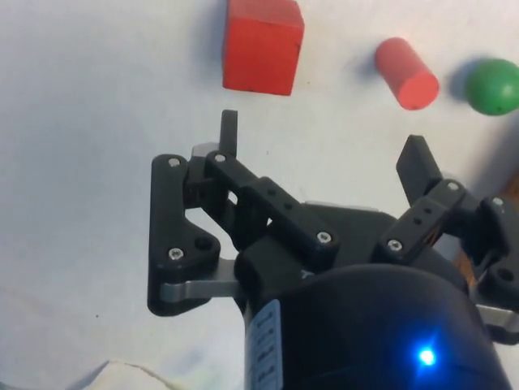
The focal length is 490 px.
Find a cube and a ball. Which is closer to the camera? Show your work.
Cube: pixel (261, 45), depth ≈ 32.1 cm
Ball: pixel (494, 86), depth ≈ 37.0 cm
Depths: 32.1 < 37.0
Closer: cube
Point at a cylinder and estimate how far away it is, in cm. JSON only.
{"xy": [405, 72], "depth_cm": 34.2}
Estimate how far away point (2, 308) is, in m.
0.55
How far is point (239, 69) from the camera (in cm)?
33.3
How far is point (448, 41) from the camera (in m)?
0.38
